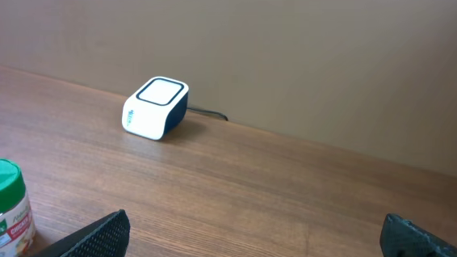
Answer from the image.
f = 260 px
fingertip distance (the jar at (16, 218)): 10.6 inches.
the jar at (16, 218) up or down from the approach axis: Down.
